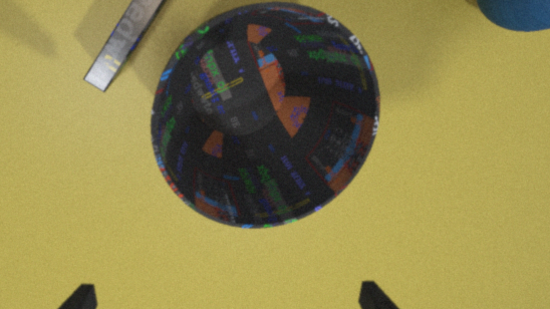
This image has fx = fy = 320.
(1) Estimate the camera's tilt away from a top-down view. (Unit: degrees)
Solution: 29 degrees
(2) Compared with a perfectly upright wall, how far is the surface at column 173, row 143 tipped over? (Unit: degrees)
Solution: 8 degrees
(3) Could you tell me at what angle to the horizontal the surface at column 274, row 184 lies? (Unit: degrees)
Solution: 83 degrees
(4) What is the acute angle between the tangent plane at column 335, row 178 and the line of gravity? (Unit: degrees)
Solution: 1 degree
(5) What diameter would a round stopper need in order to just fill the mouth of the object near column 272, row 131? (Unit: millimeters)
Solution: 84mm
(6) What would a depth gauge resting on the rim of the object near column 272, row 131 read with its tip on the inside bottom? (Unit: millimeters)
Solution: 69mm
